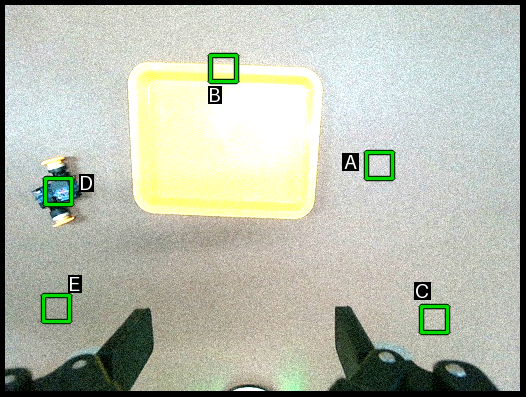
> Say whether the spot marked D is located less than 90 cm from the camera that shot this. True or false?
true
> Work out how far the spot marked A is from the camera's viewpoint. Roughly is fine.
58 cm
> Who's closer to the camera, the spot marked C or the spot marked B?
the spot marked B
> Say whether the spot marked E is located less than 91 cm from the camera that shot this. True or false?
true
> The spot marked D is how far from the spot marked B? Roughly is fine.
38 cm
